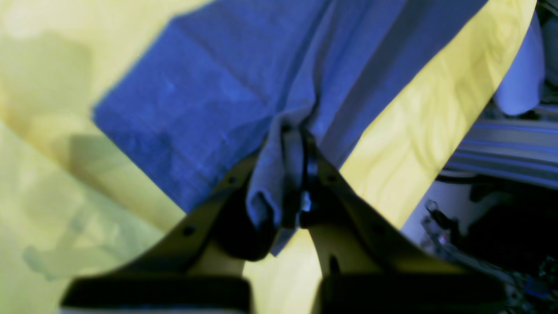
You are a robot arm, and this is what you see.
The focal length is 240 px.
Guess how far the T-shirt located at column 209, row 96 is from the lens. Approx. 159 millimeters.
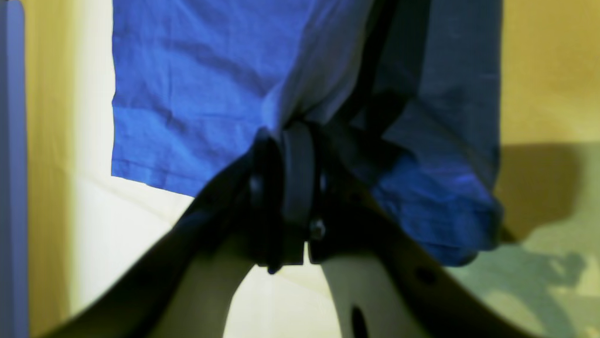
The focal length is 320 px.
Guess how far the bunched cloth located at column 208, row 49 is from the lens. Approx. 225 millimeters.
